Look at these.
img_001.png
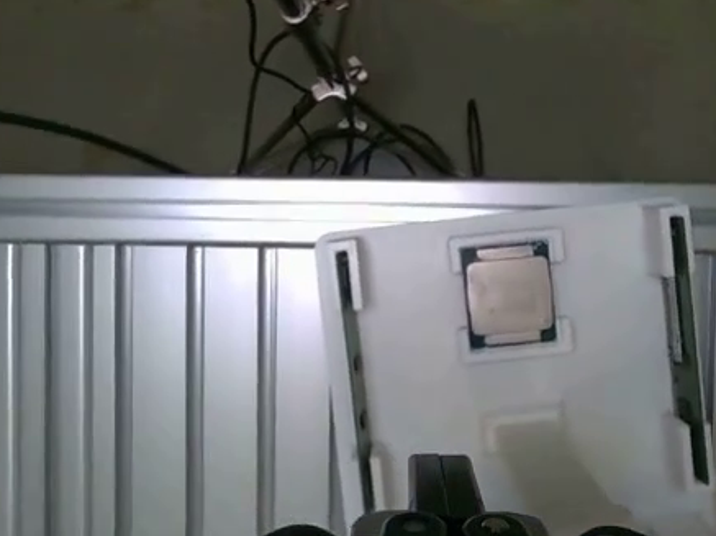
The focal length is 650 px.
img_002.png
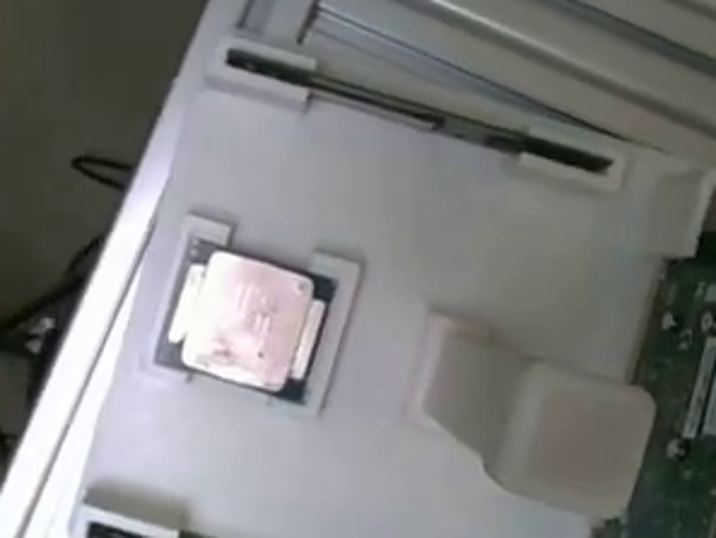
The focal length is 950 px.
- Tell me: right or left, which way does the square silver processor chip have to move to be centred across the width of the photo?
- right
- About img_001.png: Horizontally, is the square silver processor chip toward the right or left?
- right
